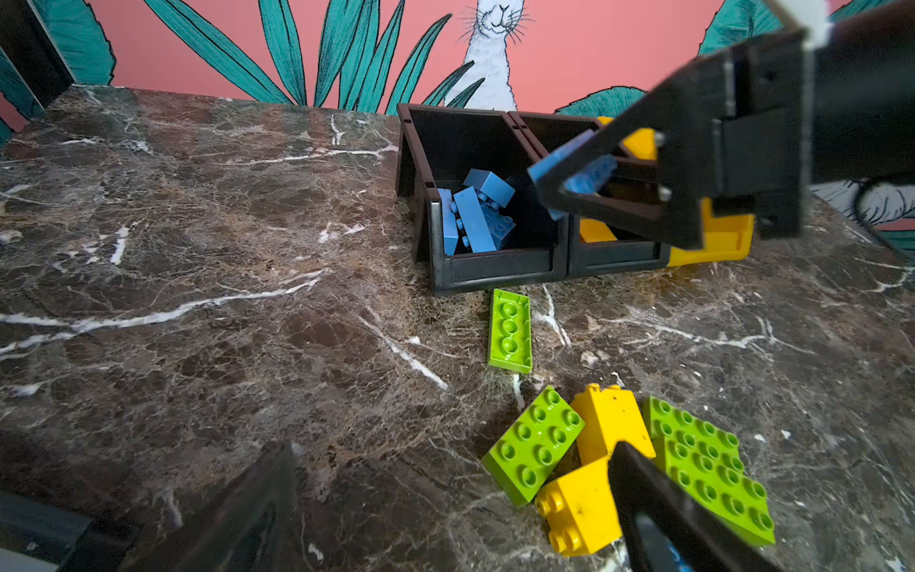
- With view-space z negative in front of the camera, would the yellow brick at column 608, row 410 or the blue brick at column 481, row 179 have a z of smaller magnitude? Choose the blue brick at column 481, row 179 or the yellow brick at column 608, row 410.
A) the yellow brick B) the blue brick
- A
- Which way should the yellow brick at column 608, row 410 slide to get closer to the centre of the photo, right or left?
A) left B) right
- A
